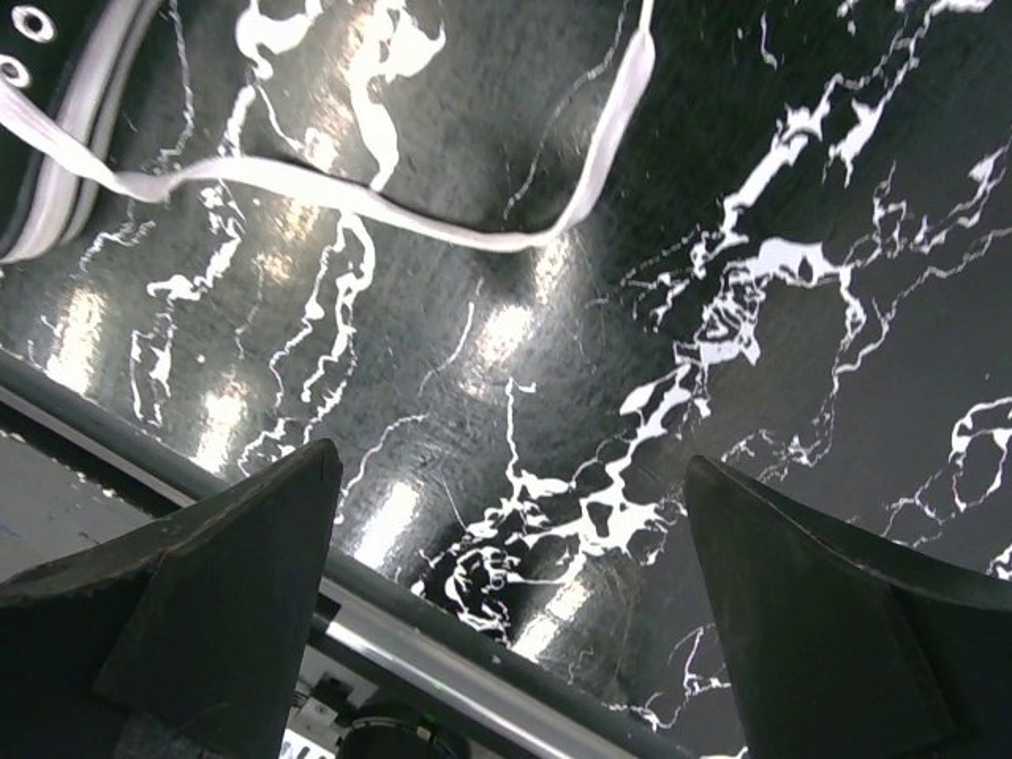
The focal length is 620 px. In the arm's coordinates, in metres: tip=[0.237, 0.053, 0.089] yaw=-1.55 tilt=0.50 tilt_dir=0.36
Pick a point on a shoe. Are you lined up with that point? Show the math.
Shoe: at (68, 51)
Spot straight below the gripper: (548, 352)
Offset right in the picture ~ -0.143 m
Offset up in the picture ~ 0.098 m
Picture right, in the arm's axes = (cos(yaw), sin(yaw)) = (cos(-1.55), sin(-1.55)) = (0.021, -1.000)
Picture up, in the arm's axes = (-sin(yaw), cos(yaw)) = (1.000, 0.021)
Move = offset right * picture right + offset up * picture up = -0.143 * (0.021, -1.000) + 0.098 * (1.000, 0.021) = (0.095, 0.145) m
Goal = tip + move = (0.237, 0.053) + (0.095, 0.145) = (0.332, 0.198) m
Distance to move = sqrt(0.095**2 + 0.145**2) = 0.173 m
Lined up (within 0.02 m)? 0.173 >= 0.02, so no
